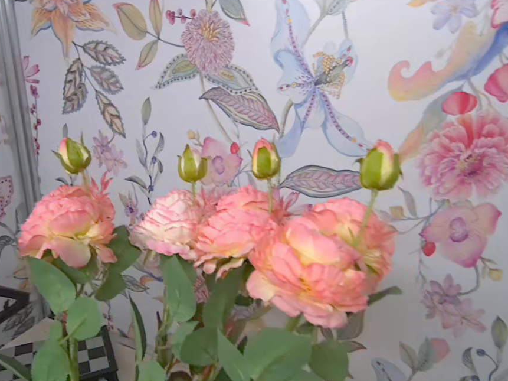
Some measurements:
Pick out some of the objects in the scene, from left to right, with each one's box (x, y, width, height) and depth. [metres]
1. pink artificial flower: [18, 179, 98, 89], 0.281 m
2. pink artificial flower: [131, 188, 84, 74], 0.304 m
3. pink artificial flower: [181, 10, 54, 65], 0.670 m
4. pink artificial flower: [191, 186, 95, 88], 0.288 m
5. pink artificial flower: [200, 137, 42, 50], 0.722 m
6. pink artificial flower: [247, 215, 126, 113], 0.230 m
7. pink artificial flower: [308, 198, 88, 86], 0.280 m
8. pink artificial flower: [421, 200, 80, 68], 0.590 m

